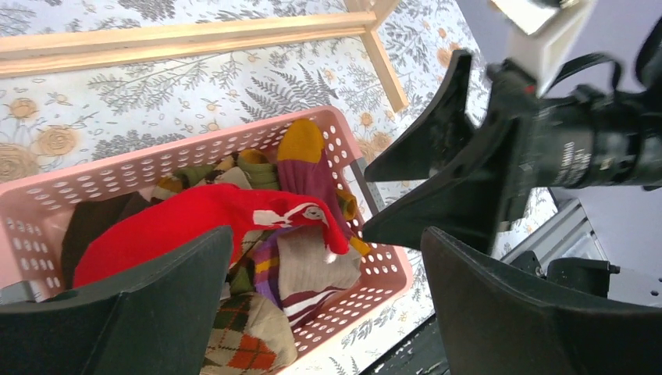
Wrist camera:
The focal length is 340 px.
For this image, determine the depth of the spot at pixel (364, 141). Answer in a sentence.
In camera coordinates, the spot at pixel (364, 141) has a depth of 0.467 m.

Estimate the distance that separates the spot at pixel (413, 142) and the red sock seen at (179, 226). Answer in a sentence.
The distance from the spot at pixel (413, 142) to the red sock seen at (179, 226) is 0.182 m.

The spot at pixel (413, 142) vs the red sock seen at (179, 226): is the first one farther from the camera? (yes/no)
Yes

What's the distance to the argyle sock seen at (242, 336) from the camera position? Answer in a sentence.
Measured from the camera, the argyle sock seen at (242, 336) is 0.277 m away.

